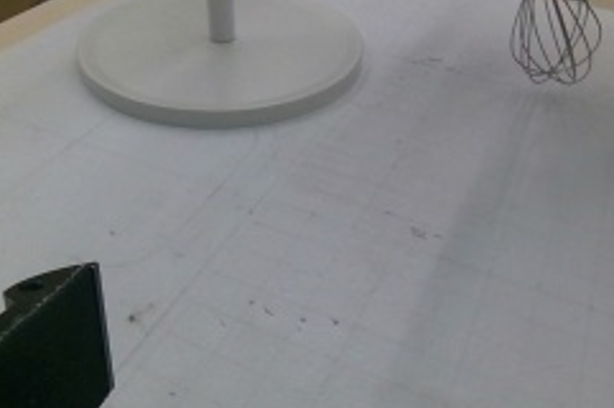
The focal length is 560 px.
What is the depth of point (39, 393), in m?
0.076
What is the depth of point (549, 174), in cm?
34.0
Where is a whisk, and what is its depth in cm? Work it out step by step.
Position in the image: (556, 34)
Endpoints: (521, 10), (598, 34)
Apparent size = sqrt((598 - 521)**2 + (34 - 10)**2) = 81 px
Actual size ~ 7.4 cm
Depth = focal length * actual size / apparent size = 560 * 7.4 / 81 = 51.2 cm
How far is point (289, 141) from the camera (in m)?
0.347
